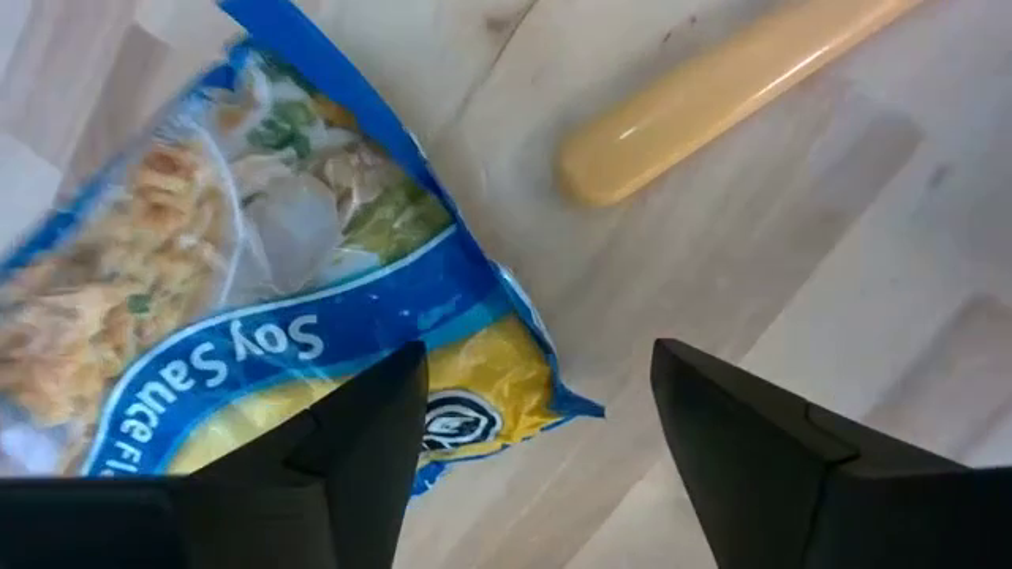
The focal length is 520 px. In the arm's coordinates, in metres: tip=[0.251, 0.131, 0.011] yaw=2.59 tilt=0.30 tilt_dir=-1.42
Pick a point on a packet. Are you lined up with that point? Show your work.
Packet: pixel (261, 252)
Where the gripper would land: (553, 367)
Error right in the picture: about -0.060 m
Error up in the picture: about 0.024 m
Picture right, in the arm's axes = (cos(yaw), sin(yaw)) = (cos(2.59), sin(2.59)) = (-0.852, 0.524)
Picture up, in the arm's axes = (-sin(yaw), cos(yaw)) = (-0.524, -0.852)
Move = error right * picture right + error up * picture up = -0.060 * (-0.852, 0.524) + 0.024 * (-0.524, -0.852) = (0.039, -0.052) m
Target = tip + move = (0.251, 0.131) + (0.039, -0.052) = (0.290, 0.079) m
Distance to move = sqrt(0.039^2 + (-0.052)^2) = 0.065 m
Lined up (within 0.02 m)? 0.065 >= 0.02, so no
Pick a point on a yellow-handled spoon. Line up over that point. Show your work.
Yellow-handled spoon: pixel (620, 150)
Where the gripper would land: (553, 367)
Error right in the picture: about 0.013 m
Error up in the picture: about 0.046 m
Picture right, in the arm's axes = (cos(yaw), sin(yaw)) = (cos(2.59), sin(2.59)) = (-0.852, 0.524)
Picture up, in the arm's axes = (-sin(yaw), cos(yaw)) = (-0.524, -0.852)
Move = error right * picture right + error up * picture up = 0.013 * (-0.852, 0.524) + 0.046 * (-0.524, -0.852) = (-0.035, -0.032) m
Target = tip + move = (0.251, 0.131) + (-0.035, -0.032) = (0.216, 0.099) m
Distance to move = sqrt((-0.035)^2 + (-0.032)^2) = 0.047 m
Lined up already (within 0.02 m)? 0.047 >= 0.02, so no
